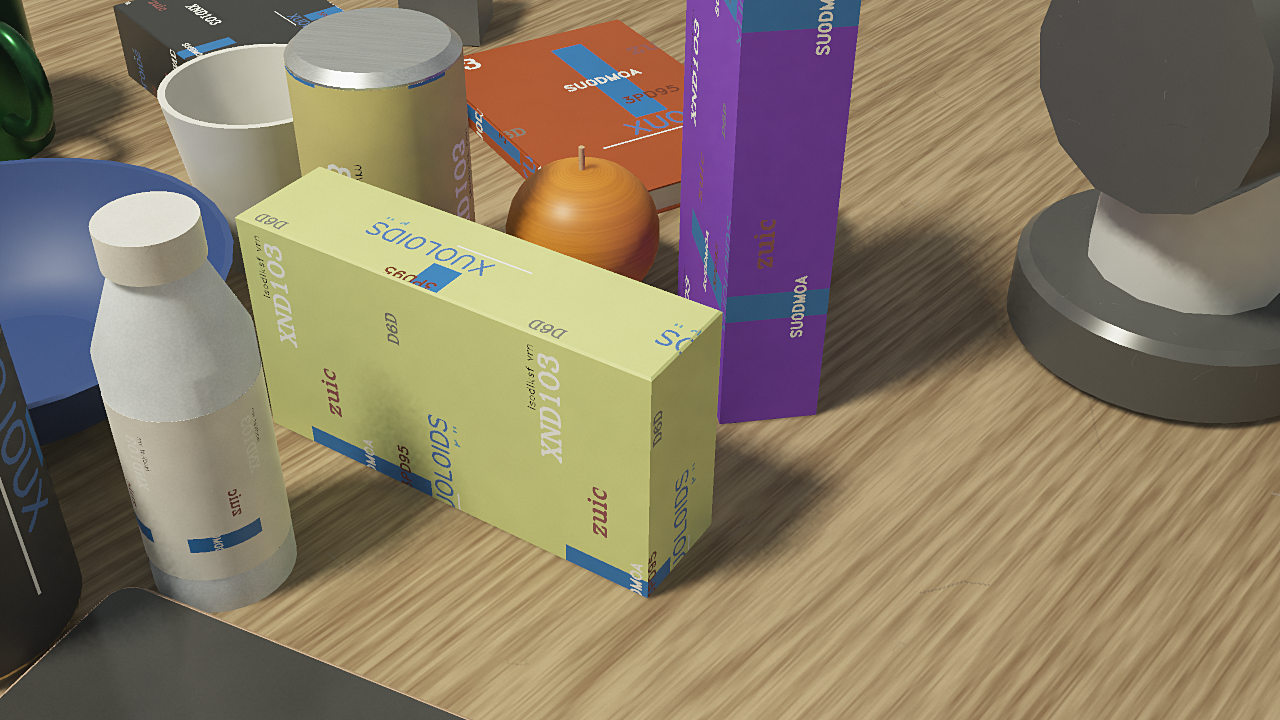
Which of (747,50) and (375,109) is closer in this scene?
(747,50)

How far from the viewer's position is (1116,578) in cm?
47.2

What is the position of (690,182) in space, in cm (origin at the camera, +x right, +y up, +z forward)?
(2.0, 6.9, 54.7)

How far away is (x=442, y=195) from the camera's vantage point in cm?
53.5

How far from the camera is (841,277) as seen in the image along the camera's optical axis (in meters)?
0.62

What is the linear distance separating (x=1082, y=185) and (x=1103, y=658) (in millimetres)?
306

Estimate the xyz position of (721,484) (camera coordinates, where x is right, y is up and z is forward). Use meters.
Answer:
(0.029, -0.045, 0.507)

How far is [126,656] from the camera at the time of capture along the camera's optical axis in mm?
430

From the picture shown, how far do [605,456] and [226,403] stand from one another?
11.5cm

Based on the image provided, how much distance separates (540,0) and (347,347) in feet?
1.43

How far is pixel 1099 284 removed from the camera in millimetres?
551

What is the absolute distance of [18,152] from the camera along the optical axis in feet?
2.25

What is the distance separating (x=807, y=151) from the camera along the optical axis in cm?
46.8

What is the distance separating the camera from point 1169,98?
480mm

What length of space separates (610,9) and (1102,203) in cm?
38.7

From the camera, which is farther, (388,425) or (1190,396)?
(1190,396)

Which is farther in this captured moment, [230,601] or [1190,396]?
[1190,396]
